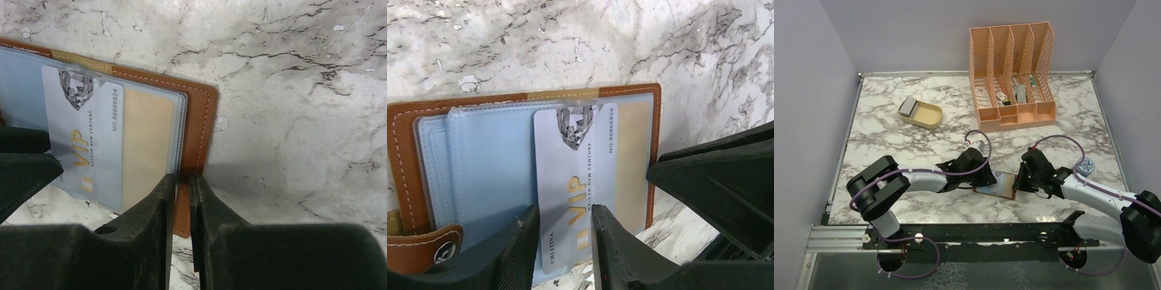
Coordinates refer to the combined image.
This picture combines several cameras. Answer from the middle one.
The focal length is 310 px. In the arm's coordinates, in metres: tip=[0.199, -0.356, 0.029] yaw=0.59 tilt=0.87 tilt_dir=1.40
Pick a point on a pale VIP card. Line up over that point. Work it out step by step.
Pale VIP card: pixel (574, 162)
Going straight down, the gripper lands at: (551, 204)
Offset right in the image ≈ 0.015 m
Offset up in the image ≈ 0.020 m
Image right, in the arm's axes = (cos(yaw), sin(yaw)) = (cos(0.59), sin(0.59)) = (0.831, 0.556)
Image up, in the arm's axes = (-sin(yaw), cos(yaw)) = (-0.556, 0.831)
Move = offset right * image right + offset up * image up = 0.015 * (0.831, 0.556) + 0.020 * (-0.556, 0.831) = (0.001, 0.025) m
New position = tip + move = (0.199, -0.356) + (0.001, 0.025) = (0.200, -0.331) m
Length of the move = sqrt(0.001^2 + 0.025^2) = 0.025 m
Lined up already (within 0.02 m)? 0.025 >= 0.02, so no
